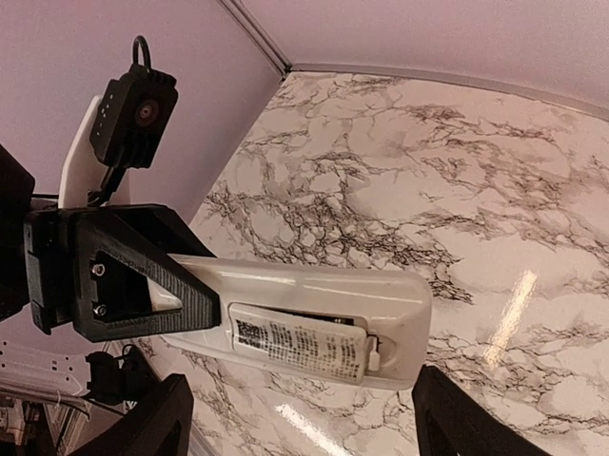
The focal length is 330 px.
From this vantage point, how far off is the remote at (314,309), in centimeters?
11.7
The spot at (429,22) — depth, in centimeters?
42.2
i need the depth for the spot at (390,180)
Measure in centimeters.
46.3
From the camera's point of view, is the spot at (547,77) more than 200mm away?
yes
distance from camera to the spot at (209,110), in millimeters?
697
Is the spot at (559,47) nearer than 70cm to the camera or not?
yes
